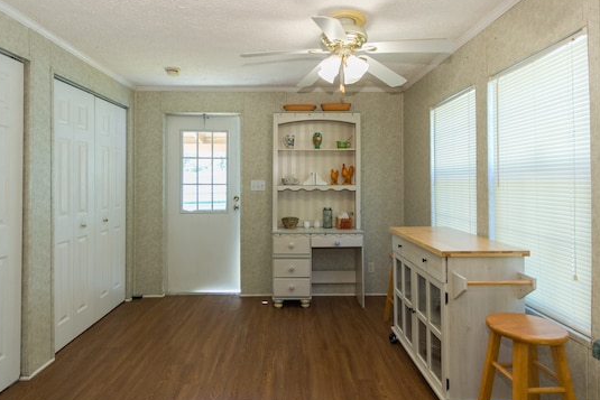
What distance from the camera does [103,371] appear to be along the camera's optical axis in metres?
2.32

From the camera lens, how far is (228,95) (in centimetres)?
374

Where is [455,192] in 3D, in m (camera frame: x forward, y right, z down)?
(2.76, 1.29, -0.07)

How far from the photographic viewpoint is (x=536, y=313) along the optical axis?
188cm

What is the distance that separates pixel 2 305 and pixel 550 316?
3.19 m

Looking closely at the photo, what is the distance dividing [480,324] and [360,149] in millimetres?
2252

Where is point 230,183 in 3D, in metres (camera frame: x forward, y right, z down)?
(3.93, -0.85, -0.21)

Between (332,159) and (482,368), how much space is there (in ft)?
8.43

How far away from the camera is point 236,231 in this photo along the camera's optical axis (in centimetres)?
394

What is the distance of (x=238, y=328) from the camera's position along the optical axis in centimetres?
302

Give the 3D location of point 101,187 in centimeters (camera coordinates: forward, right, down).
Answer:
(310, -193, -12)

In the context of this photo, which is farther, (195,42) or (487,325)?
(195,42)

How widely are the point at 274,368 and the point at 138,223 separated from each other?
2.34 metres

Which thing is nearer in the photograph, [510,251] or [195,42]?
[510,251]

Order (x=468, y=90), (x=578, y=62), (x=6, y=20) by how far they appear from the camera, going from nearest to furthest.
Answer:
(x=578, y=62)
(x=6, y=20)
(x=468, y=90)

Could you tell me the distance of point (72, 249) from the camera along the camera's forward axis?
271 centimetres

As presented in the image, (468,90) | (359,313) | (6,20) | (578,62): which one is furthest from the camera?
(359,313)

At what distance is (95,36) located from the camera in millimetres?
2377

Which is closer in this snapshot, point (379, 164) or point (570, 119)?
point (570, 119)

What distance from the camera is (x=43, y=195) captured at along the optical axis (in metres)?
2.27

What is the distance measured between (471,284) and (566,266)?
453mm

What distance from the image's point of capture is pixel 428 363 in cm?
212

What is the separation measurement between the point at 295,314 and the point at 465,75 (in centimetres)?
262
